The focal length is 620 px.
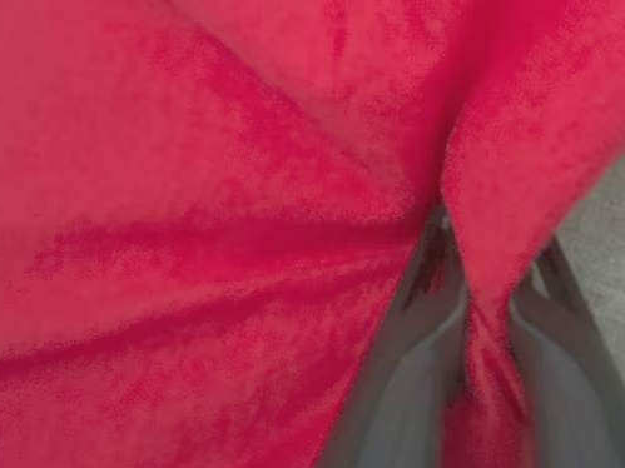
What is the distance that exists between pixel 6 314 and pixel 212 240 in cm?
3.6

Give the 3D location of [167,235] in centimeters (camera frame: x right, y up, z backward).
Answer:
(-2.4, 0.0, -11.3)

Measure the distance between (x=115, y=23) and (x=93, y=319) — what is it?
53 mm

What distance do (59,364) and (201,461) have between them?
0.029m

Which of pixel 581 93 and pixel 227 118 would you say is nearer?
pixel 581 93

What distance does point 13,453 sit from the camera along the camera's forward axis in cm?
11.7

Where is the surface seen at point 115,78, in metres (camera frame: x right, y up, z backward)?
(-0.035, 0.028, -0.120)

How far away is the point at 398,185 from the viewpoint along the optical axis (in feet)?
0.322

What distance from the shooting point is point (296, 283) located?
105mm

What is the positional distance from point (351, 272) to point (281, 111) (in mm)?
30

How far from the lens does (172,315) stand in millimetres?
110

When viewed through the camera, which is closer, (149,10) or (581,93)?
(581,93)

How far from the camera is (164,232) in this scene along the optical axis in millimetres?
113

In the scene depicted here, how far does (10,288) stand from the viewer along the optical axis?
0.389 feet

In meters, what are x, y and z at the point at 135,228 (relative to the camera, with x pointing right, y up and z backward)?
(-0.029, 0.001, -0.114)

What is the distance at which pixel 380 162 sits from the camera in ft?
0.321

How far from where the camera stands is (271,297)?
0.106 m

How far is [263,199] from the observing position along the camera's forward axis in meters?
0.106

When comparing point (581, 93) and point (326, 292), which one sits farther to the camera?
point (326, 292)

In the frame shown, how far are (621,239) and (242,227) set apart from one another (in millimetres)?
64

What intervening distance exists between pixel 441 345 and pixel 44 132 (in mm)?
86
